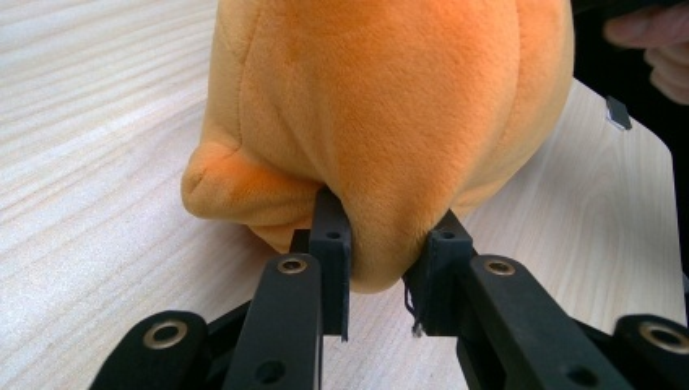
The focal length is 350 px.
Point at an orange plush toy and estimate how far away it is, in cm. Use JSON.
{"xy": [385, 99], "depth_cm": 7.9}
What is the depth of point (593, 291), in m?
0.20
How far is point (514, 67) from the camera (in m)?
0.08
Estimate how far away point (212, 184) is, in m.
0.10
